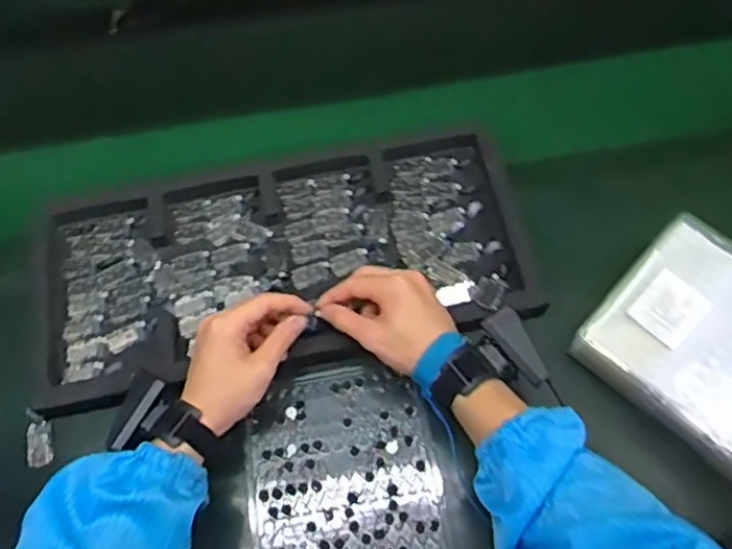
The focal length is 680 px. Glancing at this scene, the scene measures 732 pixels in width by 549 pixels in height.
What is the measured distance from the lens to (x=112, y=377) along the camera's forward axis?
2.077 feet

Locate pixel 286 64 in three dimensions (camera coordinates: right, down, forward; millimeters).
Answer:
(-103, -273, 879)

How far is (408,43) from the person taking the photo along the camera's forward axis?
847 millimetres

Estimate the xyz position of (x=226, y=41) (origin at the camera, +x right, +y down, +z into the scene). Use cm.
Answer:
(-18.6, -31.0, 89.9)

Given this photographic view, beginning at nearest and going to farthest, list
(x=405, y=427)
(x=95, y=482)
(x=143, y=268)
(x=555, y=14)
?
(x=95, y=482), (x=405, y=427), (x=143, y=268), (x=555, y=14)

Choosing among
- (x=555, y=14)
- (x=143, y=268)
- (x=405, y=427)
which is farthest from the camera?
(x=555, y=14)

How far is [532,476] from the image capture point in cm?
49.6

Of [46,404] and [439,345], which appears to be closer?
[439,345]

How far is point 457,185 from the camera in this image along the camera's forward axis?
2.360 ft

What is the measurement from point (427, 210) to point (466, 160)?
3.09 inches

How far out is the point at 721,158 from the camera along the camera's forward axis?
0.687 m

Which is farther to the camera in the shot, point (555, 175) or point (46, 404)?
point (555, 175)

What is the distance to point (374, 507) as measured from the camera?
59.4 centimetres

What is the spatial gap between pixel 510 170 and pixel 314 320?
0.275 m

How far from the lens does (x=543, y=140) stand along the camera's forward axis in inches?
28.65

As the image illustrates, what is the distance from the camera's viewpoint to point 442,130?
29.45 inches

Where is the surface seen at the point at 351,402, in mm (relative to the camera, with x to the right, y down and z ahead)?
(-14, 120, 635)

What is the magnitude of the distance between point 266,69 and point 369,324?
1.486 feet

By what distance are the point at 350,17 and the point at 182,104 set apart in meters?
0.250

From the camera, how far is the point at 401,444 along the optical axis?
616mm

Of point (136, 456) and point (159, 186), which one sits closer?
point (136, 456)

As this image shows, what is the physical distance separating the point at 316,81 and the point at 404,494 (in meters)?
0.521

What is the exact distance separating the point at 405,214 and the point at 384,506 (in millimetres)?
289
